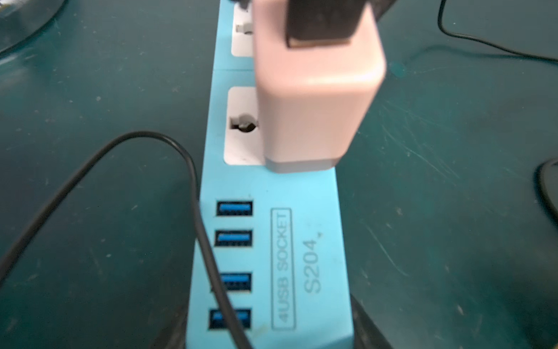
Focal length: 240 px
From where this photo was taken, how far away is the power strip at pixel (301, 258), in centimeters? 7.4
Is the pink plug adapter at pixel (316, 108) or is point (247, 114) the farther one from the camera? point (247, 114)
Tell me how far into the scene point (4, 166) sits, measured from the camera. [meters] 0.104
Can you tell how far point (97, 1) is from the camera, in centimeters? 15.3
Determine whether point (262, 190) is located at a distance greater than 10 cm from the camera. No
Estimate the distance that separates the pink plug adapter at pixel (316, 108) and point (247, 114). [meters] 0.041
